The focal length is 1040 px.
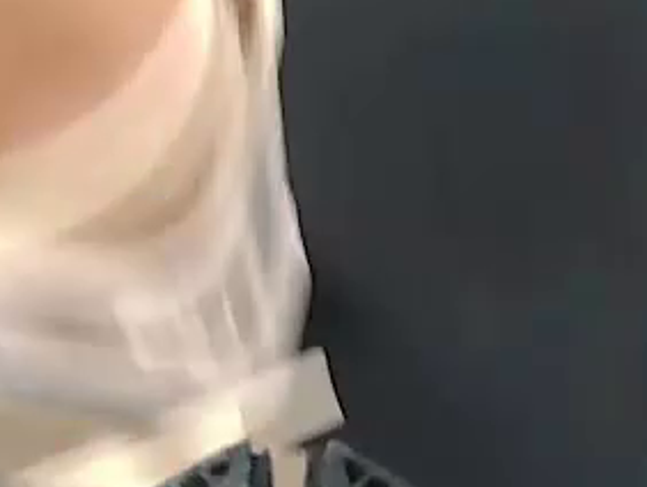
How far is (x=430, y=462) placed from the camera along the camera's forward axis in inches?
12.35

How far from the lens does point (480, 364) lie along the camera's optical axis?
0.32 m

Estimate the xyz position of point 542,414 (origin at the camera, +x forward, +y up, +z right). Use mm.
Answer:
(316, -52, 67)

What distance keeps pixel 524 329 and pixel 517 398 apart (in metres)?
0.02

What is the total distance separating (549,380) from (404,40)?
12.2 centimetres

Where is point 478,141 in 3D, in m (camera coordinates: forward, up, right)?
(0.341, 0.033, 0.051)

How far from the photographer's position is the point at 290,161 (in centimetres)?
34.2

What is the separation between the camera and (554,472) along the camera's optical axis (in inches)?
12.27

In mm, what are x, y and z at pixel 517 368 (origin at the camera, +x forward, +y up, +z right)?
(320, -39, 60)

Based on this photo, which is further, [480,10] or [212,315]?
[480,10]

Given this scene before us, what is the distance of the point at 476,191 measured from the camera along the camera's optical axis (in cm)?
33.6

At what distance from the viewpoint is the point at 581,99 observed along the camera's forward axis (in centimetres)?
34.3

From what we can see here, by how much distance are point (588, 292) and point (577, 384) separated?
2.9cm

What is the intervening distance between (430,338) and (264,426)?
0.06m

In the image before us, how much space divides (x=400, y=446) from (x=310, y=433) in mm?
28

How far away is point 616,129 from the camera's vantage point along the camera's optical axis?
34.0 cm

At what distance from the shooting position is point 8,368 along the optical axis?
12.84 inches

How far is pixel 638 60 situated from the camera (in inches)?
13.63

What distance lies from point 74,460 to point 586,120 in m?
0.20
